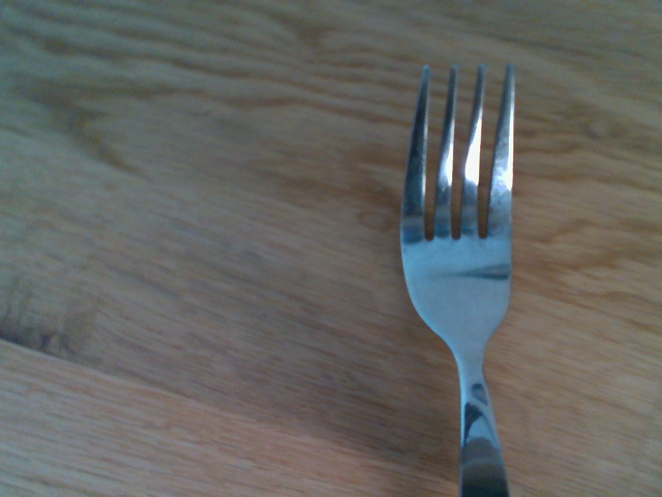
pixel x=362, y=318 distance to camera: 16cm
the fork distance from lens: 16cm
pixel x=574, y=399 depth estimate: 16cm
